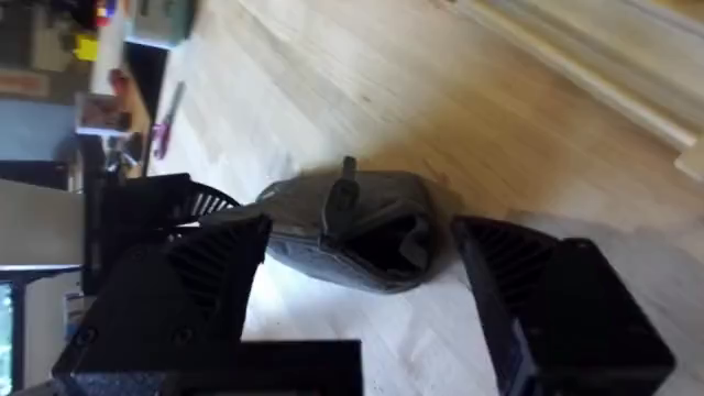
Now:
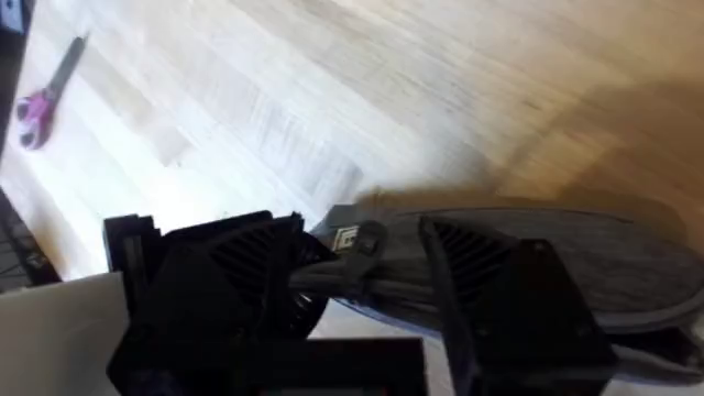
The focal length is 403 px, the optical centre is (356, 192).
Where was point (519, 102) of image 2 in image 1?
[361, 98]
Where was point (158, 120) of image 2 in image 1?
[210, 133]
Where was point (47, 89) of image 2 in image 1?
[166, 117]
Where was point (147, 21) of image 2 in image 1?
[209, 67]
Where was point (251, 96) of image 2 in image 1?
[248, 111]
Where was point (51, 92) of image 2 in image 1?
[167, 120]
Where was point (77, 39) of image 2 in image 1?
[180, 82]
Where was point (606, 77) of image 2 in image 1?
[400, 74]
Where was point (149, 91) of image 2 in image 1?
[207, 114]
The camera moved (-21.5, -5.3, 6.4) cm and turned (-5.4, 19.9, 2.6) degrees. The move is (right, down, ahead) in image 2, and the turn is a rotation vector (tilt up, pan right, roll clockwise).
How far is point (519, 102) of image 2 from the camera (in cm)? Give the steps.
In image 1: (361, 98)
Lens distortion: small
Without the rotation = (361, 98) rotated by (5.4, -19.9, -2.6) degrees = (208, 53)
Shift in x = 208 - 519 = -311 px
Pixels from centre = 208 - 356 = -148 px
Depth = (focal length · move right - pixels from centre · move ahead) / shift = (403 · (-21.5) - (-148) · 6.4) / (-311) = (-8664.5 - (-947.2)) / (-311) = -7717.3 / (-311) = 24.8 cm
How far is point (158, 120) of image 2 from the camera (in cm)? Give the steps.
In image 1: (210, 133)
Lens distortion: small
Without the rotation = (210, 133) rotated by (5.4, -19.9, -2.6) degrees = (10, 87)
Shift in x = 10 - 158 = -148 px
Pixels from centre = 10 - 356 = -346 px
Depth = (focal length · move right - pixels from centre · move ahead) / shift = (403 · (-21.5) - (-346) · 6.4) / (-148) = (-8664.5 - (-2214.4)) / (-148) = -6450.1 / (-148) = 43.6 cm
